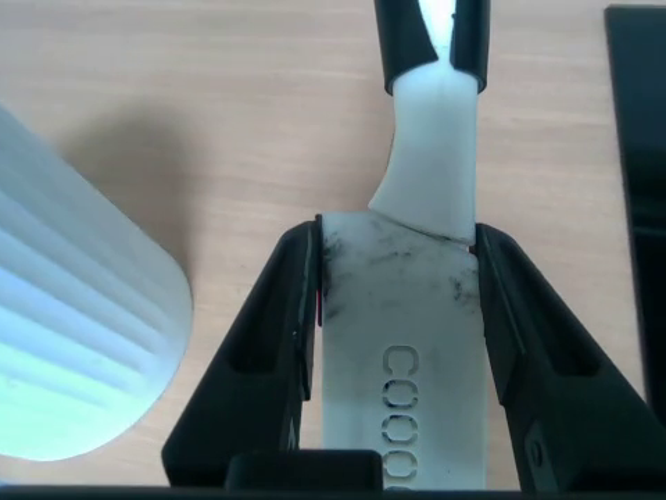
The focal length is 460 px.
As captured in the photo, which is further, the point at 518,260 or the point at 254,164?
the point at 254,164

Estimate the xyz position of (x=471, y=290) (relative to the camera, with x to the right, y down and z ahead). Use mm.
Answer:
(36, 11, 118)

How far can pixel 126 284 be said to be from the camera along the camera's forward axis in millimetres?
281

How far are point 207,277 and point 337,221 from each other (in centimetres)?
30.4

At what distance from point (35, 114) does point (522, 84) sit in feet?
1.757

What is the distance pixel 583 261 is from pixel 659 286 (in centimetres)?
5.5

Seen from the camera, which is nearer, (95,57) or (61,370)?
(61,370)

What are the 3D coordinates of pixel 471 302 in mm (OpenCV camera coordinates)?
(36, 14, 117)

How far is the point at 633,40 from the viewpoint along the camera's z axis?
0.408m

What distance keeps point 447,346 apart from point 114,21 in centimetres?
66.5

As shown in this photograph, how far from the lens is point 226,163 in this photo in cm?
45.5

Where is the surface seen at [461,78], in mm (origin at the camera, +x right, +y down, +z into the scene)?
(36, -47, 124)

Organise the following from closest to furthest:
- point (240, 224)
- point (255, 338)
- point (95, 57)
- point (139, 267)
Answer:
point (255, 338), point (139, 267), point (240, 224), point (95, 57)

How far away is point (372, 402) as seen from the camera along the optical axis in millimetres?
118

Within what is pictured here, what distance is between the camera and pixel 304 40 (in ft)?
1.716

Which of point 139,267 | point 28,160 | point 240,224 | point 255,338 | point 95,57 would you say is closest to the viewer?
point 255,338

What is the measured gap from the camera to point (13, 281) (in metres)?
0.208

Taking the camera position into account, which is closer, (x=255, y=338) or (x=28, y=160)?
(x=255, y=338)

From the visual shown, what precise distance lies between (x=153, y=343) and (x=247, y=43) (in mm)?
382

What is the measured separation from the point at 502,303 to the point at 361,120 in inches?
15.30

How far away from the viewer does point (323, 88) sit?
48.8cm

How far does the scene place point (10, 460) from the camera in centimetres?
34.0

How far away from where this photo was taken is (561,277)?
347 mm
